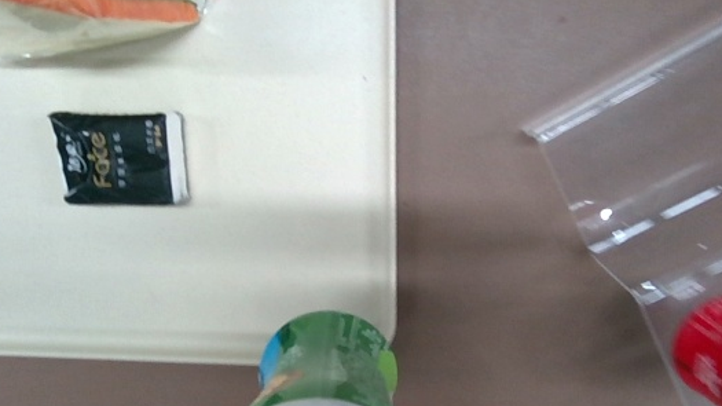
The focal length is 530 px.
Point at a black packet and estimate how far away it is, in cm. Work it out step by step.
Location: (123, 160)
Edge pixels: (61, 158), (183, 158)
Size in pixels = 183 - 61 = 122 px
True size ≈ 7.1 cm
Distance = focal length * true size / size in pixels = 530 * 7.1 / 122 = 30.8 cm
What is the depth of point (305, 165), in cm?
32.7
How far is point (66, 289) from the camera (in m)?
0.37
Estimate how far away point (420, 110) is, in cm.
31.3
